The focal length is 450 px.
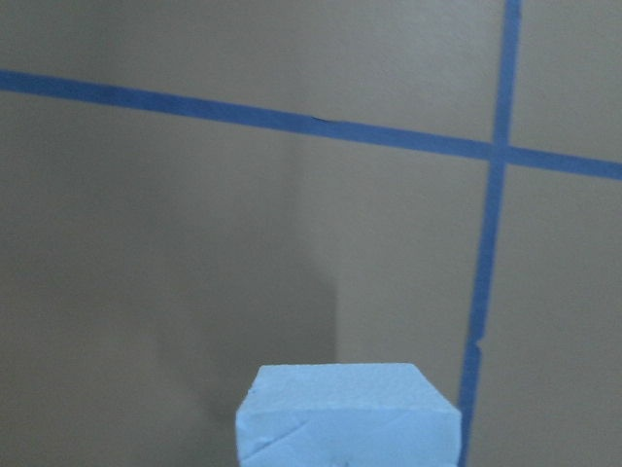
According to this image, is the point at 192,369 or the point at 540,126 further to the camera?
the point at 540,126

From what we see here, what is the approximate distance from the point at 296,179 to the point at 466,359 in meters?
0.13

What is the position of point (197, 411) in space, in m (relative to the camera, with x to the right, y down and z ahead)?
(-0.055, 0.085, 0.219)

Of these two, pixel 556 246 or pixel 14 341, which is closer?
pixel 14 341

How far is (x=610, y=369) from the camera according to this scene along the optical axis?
0.24 meters

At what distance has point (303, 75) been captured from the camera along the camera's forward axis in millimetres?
230

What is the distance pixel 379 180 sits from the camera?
9.17 inches

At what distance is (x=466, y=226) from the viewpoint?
23.8 centimetres

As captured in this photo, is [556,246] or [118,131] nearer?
[118,131]

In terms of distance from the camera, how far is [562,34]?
248mm

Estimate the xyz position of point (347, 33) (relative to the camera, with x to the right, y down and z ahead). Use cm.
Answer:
(1.9, -10.5, 23.4)

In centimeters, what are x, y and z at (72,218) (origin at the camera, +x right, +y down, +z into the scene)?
(-11.4, -0.8, 21.6)

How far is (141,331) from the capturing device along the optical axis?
217 mm

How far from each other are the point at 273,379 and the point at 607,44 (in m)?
0.26

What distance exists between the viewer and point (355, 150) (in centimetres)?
23.2

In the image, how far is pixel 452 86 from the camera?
0.24 metres

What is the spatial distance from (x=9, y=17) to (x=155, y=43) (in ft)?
0.23

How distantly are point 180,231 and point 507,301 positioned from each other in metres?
0.17

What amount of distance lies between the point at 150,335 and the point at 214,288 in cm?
3.7

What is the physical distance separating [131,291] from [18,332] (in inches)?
2.16

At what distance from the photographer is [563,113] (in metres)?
0.25
